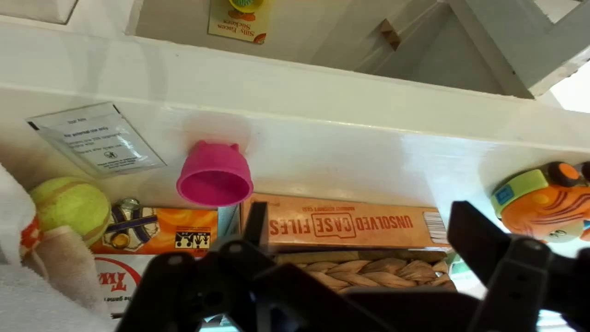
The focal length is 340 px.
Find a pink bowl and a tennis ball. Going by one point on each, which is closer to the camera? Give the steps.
Pink bowl: at (214, 183), depth ≈ 29.8 cm
Tennis ball: at (72, 204), depth ≈ 26.7 cm
Compare the depths: 26.7 < 29.8
Closer to the camera: tennis ball
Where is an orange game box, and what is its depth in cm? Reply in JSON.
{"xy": [310, 222], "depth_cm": 35.0}
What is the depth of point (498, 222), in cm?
45.5
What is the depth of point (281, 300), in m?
0.09
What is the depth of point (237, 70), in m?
0.27
